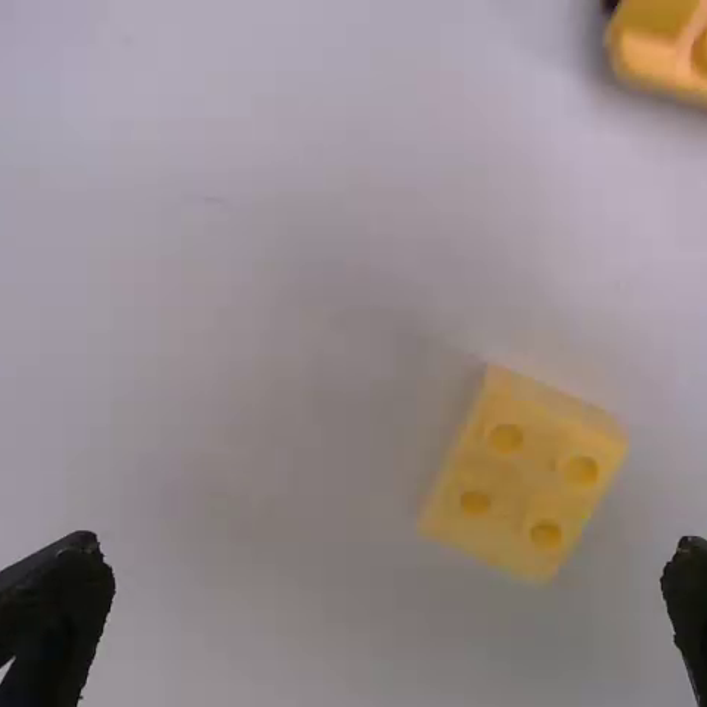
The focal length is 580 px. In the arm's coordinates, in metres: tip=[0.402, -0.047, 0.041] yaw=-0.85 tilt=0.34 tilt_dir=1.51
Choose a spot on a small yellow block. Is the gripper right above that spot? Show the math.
Small yellow block: pixel (535, 457)
Where the gripper would land: (445, 429)
Offset right in the picture ≈ 0.025 m
Offset up in the picture ≈ 0.001 m
Picture right, in the arm's axes = (cos(yaw), sin(yaw)) = (cos(-0.85), sin(-0.85)) = (0.660, -0.751)
Picture up, in the arm's axes = (-sin(yaw), cos(yaw)) = (0.751, 0.660)
Move = offset right · picture right + offset up · picture up = 0.025 · (0.660, -0.751) + 0.001 · (0.751, 0.660) = (0.017, -0.018) m
New position = tip + move = (0.402, -0.047) + (0.017, -0.018) = (0.419, -0.065) m
Distance to move = √(0.017² + (-0.018)²) = 0.025 m
Lined up (within 0.02 m)? 0.025 ≥ 0.02, so no
